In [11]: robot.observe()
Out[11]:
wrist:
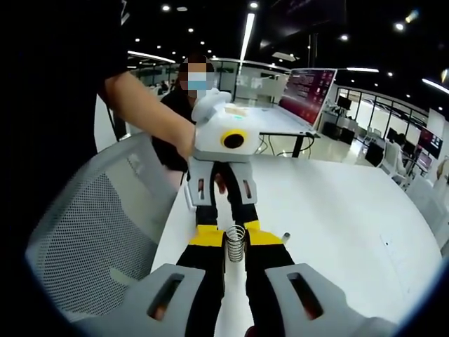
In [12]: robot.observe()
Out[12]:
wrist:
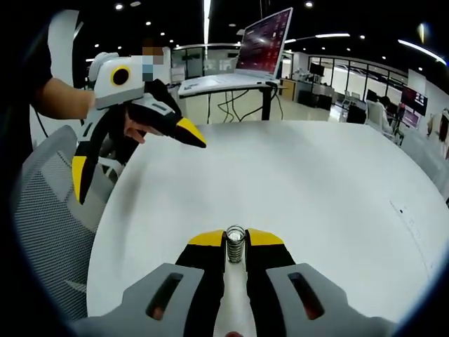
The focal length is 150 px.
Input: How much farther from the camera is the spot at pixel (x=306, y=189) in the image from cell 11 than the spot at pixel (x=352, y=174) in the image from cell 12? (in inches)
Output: 6.3 inches
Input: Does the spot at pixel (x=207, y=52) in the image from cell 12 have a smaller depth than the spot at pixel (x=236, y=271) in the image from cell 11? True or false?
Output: False
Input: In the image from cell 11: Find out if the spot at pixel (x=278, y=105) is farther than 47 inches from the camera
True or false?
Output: False
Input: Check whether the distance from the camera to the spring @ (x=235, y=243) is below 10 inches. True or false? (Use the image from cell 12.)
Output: True
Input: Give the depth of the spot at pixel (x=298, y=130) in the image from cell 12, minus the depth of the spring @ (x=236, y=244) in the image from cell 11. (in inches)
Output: 13.2 inches
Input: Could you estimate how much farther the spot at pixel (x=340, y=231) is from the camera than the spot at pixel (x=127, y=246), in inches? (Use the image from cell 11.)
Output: 3.5 inches
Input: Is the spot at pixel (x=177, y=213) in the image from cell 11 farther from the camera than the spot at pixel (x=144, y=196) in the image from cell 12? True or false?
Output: True
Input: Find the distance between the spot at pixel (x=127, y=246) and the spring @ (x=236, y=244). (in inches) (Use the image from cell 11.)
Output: 8.2 inches
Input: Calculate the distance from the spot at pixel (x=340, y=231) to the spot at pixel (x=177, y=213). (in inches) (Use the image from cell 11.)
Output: 15.6 inches
